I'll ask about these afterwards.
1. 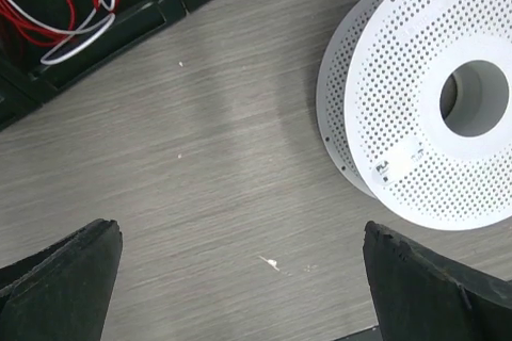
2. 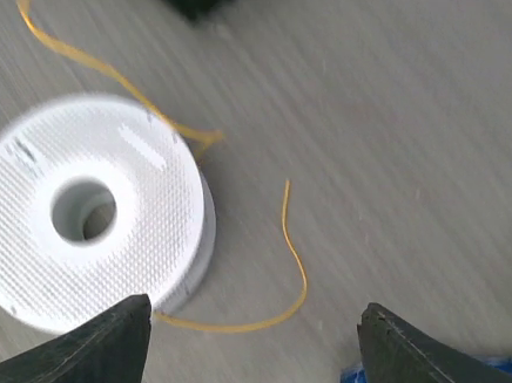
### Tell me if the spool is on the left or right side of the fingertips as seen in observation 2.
left

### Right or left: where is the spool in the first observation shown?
right

